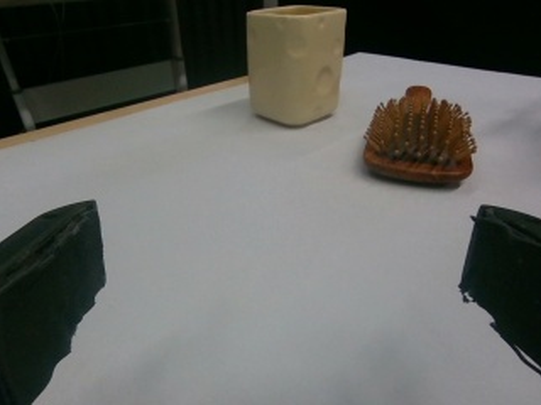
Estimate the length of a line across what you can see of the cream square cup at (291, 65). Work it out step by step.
Actual size ≈ 9.9 cm
Edges: (249, 65), (342, 65)
Apparent size = 342 - 249 = 93 px
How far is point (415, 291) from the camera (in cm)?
19.8
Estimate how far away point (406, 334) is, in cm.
17.4
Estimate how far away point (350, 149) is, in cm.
34.9
